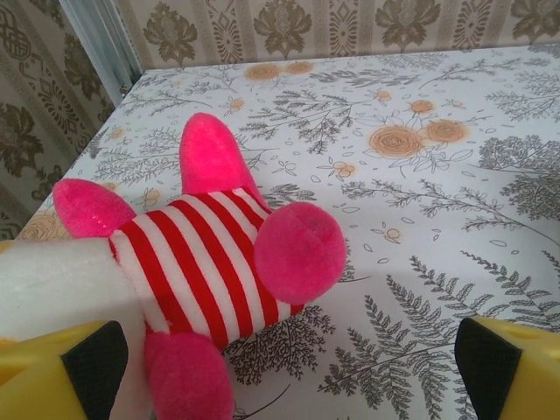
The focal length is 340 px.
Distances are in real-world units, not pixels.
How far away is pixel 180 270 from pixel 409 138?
0.213 metres

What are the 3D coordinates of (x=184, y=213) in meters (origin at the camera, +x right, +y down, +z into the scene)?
(-0.044, 0.001, 0.152)

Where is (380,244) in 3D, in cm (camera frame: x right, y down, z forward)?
(5.9, 2.0, 20.5)

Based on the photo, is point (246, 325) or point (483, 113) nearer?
point (246, 325)

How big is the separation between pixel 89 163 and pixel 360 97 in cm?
25.2

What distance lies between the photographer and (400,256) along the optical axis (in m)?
0.198

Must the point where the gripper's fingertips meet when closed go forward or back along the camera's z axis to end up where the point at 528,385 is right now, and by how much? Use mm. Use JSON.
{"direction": "back", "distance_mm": 27}

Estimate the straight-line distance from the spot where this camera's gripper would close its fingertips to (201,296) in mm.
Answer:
48

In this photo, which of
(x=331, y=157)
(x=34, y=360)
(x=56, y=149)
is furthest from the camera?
(x=56, y=149)

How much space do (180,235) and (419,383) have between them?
124 millimetres

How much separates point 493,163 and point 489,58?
0.166m

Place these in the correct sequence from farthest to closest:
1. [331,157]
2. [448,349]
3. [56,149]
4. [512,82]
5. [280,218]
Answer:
[56,149]
[512,82]
[331,157]
[448,349]
[280,218]

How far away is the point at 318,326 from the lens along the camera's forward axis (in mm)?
175

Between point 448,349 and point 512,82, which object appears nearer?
point 448,349

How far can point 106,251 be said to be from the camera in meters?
0.130

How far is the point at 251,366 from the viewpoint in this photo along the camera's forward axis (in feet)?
0.544

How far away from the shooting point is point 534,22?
369 mm

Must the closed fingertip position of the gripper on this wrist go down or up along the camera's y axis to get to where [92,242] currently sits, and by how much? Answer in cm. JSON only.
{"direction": "up", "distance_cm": 2.2}

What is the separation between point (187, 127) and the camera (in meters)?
0.169

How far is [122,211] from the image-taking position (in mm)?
161

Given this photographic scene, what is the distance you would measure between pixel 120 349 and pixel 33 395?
3.0 centimetres

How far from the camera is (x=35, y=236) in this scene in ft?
0.801

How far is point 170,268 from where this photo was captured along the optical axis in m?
0.130

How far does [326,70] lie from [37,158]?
0.310 m

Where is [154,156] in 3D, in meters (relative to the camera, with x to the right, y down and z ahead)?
(-0.111, -0.047, 0.293)

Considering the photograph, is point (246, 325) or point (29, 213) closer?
point (246, 325)

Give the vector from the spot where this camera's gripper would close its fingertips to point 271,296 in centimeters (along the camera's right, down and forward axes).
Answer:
(-0.6, 0.1, 4.6)
